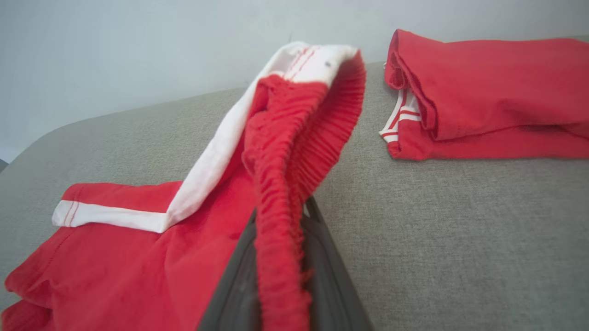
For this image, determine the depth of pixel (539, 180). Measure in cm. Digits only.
13
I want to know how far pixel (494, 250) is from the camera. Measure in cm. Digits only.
11
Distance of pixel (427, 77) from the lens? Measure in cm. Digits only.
16
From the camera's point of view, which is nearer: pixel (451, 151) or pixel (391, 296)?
pixel (391, 296)
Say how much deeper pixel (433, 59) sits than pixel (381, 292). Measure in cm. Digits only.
6
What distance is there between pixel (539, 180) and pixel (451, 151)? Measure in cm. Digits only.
5
